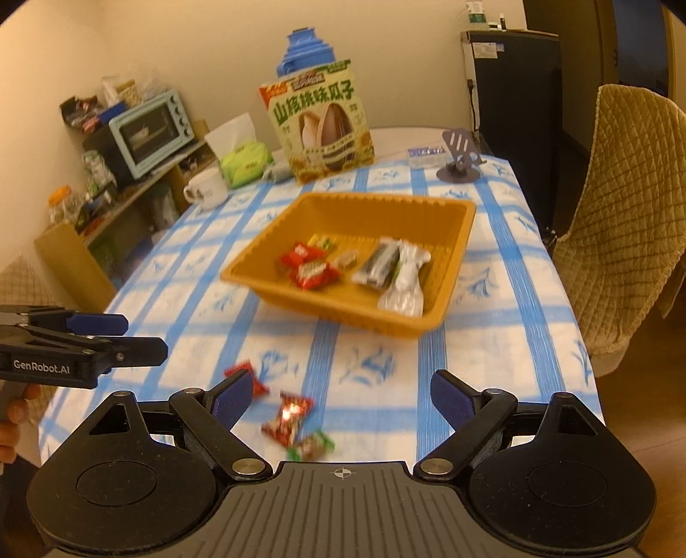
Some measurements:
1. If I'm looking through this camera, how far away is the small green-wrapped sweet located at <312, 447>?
25.8cm
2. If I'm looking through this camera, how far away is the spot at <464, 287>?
36.8cm
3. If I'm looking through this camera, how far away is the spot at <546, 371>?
26.3cm
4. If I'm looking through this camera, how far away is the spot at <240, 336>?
39.8cm
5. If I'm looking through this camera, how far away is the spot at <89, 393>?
38.2cm
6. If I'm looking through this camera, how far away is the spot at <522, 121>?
78.5cm
